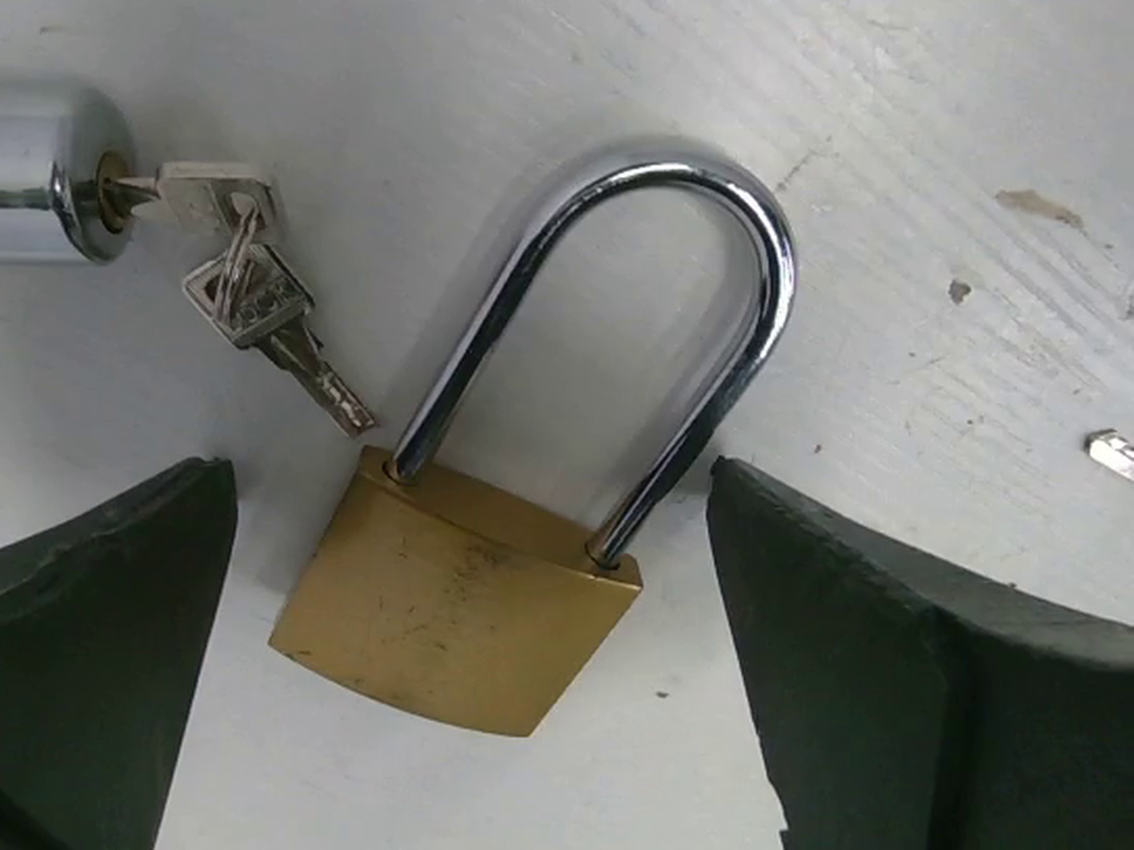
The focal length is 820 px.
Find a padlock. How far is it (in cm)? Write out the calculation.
Position in the image: (450, 598)
Edge pixels: (441, 371), (664, 494)
Size in the image = sqrt((664 - 441)**2 + (494 - 371)**2) = 255 px
True size ~ 4.7 cm
Depth = focal length * true size / size in the image = 820 * 4.7 / 255 = 15.1 cm
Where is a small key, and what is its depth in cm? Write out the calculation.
Position in the image: (268, 318)
Edge pixels: (217, 259), (371, 427)
Size in the image = sqrt((371 - 217)**2 + (427 - 259)**2) = 228 px
True size ~ 3.9 cm
Depth = focal length * true size / size in the image = 820 * 3.9 / 228 = 14.0 cm
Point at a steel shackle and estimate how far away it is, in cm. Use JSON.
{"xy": [640, 166], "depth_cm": 12.3}
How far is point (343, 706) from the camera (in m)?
0.18
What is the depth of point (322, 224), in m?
0.13
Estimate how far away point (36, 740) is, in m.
0.08
